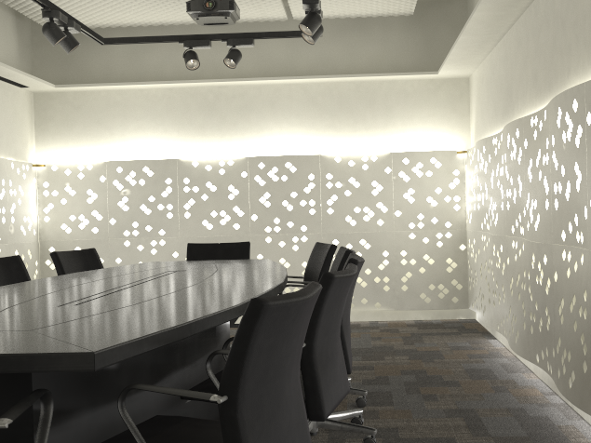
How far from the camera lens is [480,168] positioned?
5861 mm

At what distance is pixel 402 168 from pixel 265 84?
4.44 feet

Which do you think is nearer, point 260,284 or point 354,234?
point 260,284

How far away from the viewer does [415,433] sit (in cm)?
342

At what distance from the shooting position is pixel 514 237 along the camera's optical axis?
189 inches

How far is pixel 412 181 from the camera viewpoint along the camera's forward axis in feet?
22.2

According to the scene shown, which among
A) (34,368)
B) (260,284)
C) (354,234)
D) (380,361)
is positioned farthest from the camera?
(354,234)

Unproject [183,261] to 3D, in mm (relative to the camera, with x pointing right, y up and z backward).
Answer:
(-673, -245, -5004)

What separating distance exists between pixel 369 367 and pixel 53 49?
408 centimetres

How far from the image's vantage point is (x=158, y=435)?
6.77 ft

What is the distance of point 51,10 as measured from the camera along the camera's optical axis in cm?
448

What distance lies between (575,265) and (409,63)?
3.61 meters

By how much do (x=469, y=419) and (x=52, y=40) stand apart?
292 centimetres

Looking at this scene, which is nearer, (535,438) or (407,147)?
(535,438)

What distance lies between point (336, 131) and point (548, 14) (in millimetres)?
3072

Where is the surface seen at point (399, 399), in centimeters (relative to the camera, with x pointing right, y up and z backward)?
(51, -88, -403)

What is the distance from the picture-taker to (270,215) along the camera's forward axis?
6.87 meters

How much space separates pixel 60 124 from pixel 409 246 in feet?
10.3

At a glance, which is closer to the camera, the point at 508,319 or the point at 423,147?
the point at 508,319

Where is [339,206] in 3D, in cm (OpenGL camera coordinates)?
(36, 13, -681)

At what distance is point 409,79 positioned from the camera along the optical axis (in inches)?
271

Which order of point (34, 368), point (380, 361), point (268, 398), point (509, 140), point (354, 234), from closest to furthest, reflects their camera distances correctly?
1. point (34, 368)
2. point (268, 398)
3. point (509, 140)
4. point (380, 361)
5. point (354, 234)

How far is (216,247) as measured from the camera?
5.41 m
